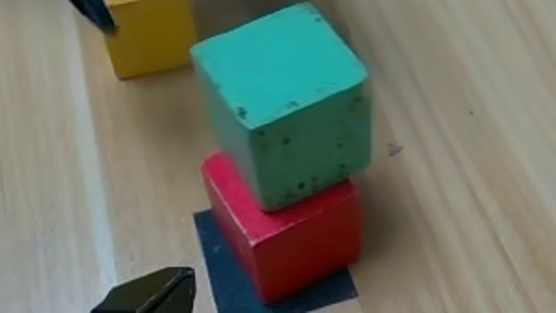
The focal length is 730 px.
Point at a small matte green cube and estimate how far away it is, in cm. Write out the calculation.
Pixel: (282, 81)
Opposite edges: (259, 21), (325, 189)
Apparent size = √((325 - 259)² + (189 - 21)²) = 180 px
Real size ≈ 5.5 cm
Depth = focal length × real size / apparent size = 730 × 5.5 / 180 = 22.3 cm
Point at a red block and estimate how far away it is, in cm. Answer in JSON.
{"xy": [289, 247], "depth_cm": 23.7}
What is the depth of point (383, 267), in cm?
26.5
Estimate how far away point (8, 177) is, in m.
0.30
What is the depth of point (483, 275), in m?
0.26
